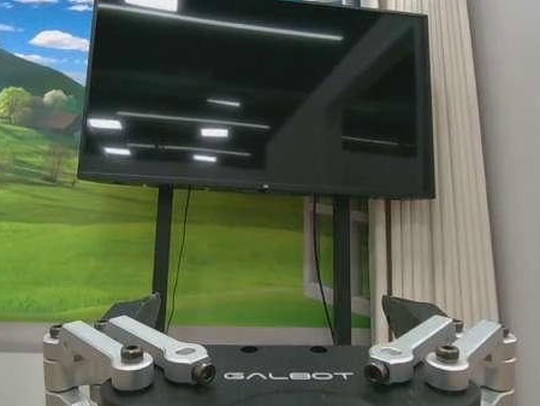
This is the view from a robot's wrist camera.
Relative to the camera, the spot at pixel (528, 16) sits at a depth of 134.4 centimeters.
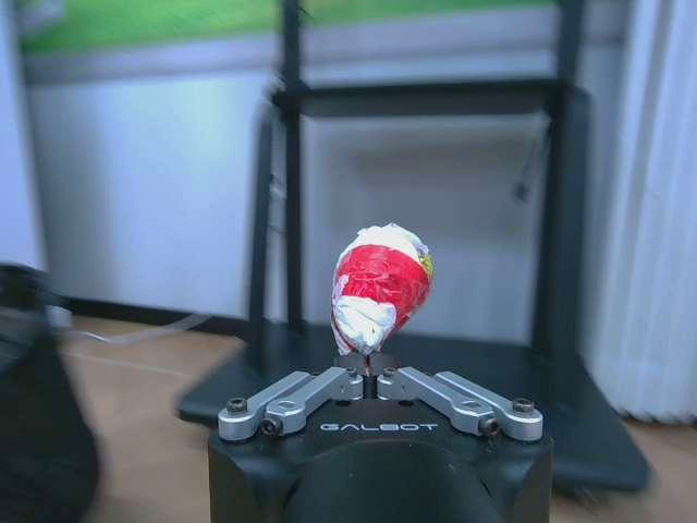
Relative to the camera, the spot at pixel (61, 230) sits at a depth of 128.7 centimeters.
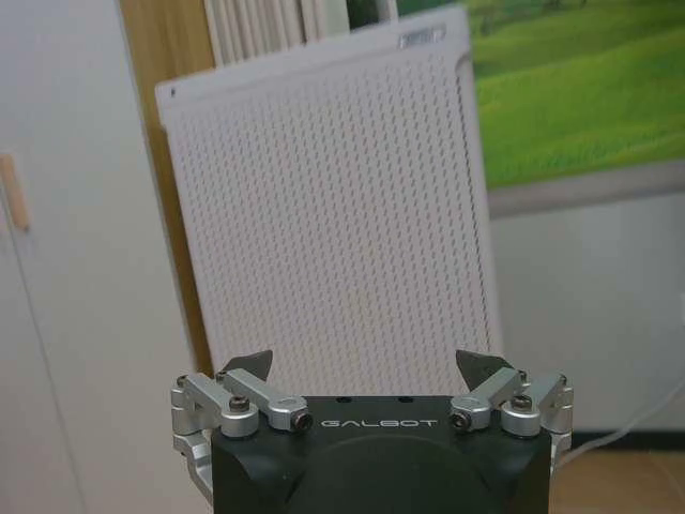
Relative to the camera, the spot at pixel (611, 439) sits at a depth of 115.5 centimeters.
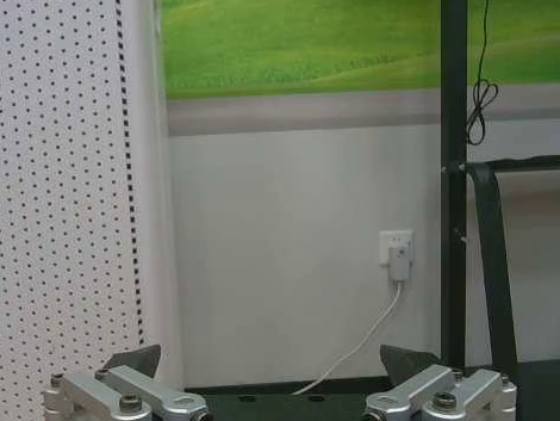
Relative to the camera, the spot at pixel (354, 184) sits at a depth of 116.7 centimeters.
